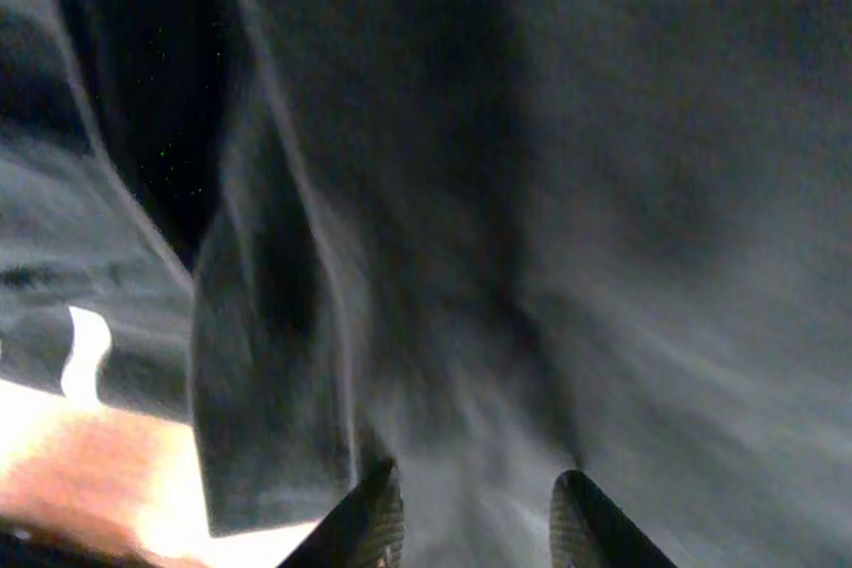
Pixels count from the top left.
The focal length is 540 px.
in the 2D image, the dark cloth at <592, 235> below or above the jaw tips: above
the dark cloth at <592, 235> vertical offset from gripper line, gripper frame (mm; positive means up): 38
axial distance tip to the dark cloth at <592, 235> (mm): 32
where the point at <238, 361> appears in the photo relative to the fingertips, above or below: above
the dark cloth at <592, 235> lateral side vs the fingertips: right
